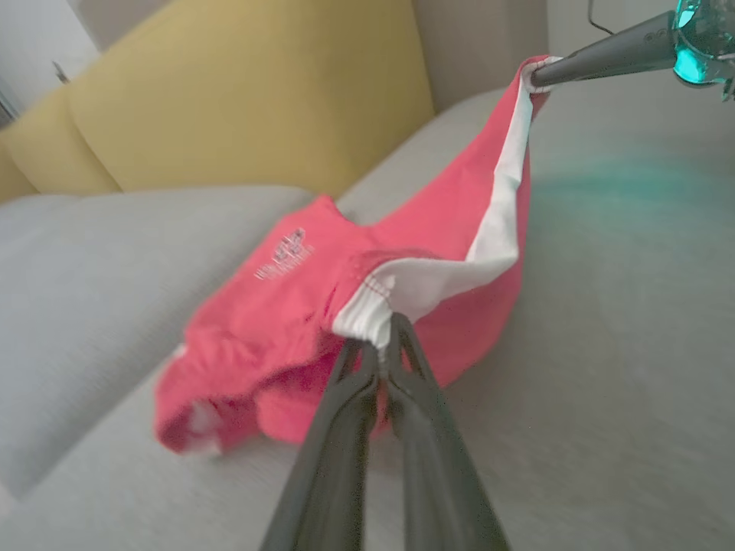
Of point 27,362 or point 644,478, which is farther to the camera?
point 27,362

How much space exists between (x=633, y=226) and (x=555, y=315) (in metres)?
0.10

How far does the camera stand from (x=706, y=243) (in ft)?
0.71

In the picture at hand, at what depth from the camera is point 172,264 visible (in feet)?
1.75

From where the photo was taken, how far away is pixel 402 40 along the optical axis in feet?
1.99

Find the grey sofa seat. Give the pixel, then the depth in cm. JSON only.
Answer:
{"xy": [654, 345], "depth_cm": 18.0}

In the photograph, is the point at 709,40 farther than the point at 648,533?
Yes

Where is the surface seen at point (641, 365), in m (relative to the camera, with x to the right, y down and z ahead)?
(0.130, 0.043, 0.174)

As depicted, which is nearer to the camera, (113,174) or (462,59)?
(462,59)

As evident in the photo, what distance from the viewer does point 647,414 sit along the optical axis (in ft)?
0.52

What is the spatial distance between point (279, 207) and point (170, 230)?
0.644ft

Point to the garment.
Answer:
[287,306]

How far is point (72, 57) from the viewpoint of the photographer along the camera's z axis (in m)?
1.60

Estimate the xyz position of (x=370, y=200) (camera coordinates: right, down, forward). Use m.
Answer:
(0.003, -0.086, 0.428)

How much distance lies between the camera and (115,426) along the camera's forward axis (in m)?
0.28

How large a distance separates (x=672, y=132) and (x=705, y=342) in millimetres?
245

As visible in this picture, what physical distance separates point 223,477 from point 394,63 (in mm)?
623

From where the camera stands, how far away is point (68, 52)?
5.238 feet

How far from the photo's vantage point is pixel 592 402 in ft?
0.56
